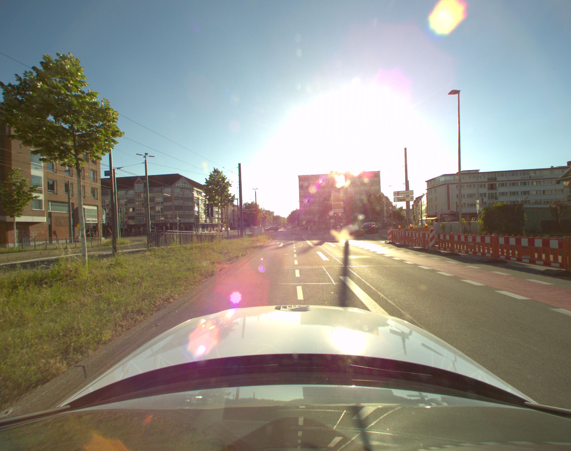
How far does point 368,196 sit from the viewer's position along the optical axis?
70.6m

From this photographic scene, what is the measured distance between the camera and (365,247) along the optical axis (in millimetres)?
14290

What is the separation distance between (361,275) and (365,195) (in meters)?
74.9

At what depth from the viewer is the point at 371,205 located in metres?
75.7

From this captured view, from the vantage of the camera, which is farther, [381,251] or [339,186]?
[339,186]

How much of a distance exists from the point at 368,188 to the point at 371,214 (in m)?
10.5

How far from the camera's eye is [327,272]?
6755mm

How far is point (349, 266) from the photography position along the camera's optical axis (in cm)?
787

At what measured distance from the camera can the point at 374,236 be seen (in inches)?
1038

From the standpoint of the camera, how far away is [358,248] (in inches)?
549

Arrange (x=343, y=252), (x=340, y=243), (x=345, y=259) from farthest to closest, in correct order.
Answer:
(x=340, y=243), (x=343, y=252), (x=345, y=259)

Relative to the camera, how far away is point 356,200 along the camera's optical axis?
7644 centimetres

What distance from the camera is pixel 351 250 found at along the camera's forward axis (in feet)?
42.0

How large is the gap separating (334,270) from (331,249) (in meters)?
6.12

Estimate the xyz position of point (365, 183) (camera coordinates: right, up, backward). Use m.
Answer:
(26.99, 14.53, -76.33)

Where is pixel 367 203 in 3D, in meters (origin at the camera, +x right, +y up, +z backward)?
(25.45, 6.78, -69.99)

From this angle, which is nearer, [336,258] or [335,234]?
[336,258]

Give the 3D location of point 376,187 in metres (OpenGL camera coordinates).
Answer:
(30.77, 12.84, -75.46)

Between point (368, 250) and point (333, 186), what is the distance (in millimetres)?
67330

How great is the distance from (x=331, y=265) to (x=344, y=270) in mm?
768

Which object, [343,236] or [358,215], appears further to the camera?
[358,215]

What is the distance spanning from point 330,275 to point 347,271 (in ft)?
3.01

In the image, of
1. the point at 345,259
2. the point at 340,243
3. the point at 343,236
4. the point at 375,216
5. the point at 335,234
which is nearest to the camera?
the point at 345,259
